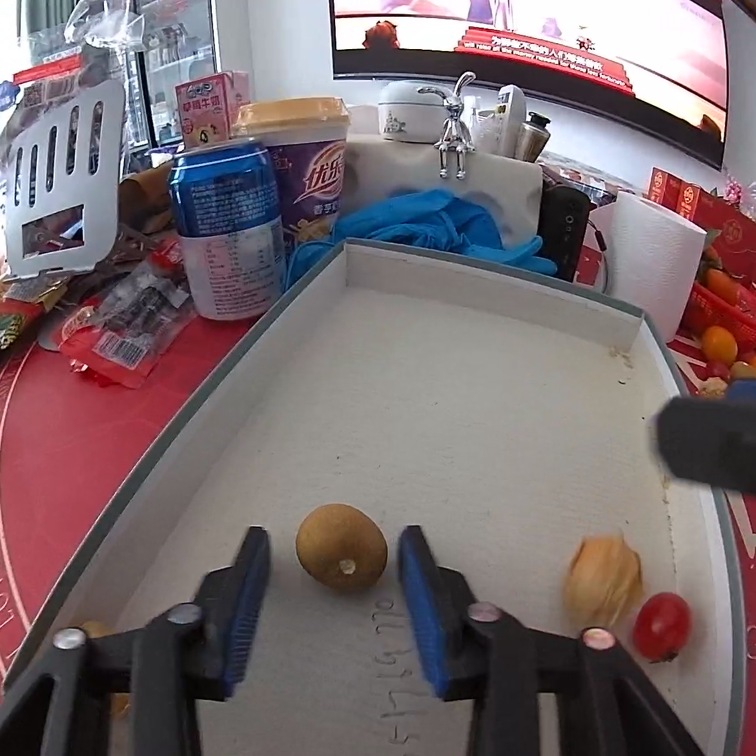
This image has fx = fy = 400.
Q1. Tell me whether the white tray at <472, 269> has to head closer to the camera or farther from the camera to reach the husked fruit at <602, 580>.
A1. Closer

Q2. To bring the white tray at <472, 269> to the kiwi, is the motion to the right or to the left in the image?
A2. Left

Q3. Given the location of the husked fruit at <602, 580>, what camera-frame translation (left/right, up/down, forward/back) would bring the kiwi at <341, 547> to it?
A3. Right by 8.3 centimeters, down by 1.5 centimeters and back by 1.0 centimeters

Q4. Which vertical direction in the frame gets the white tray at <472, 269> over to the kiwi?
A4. Down

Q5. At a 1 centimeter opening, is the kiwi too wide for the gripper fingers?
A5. Yep

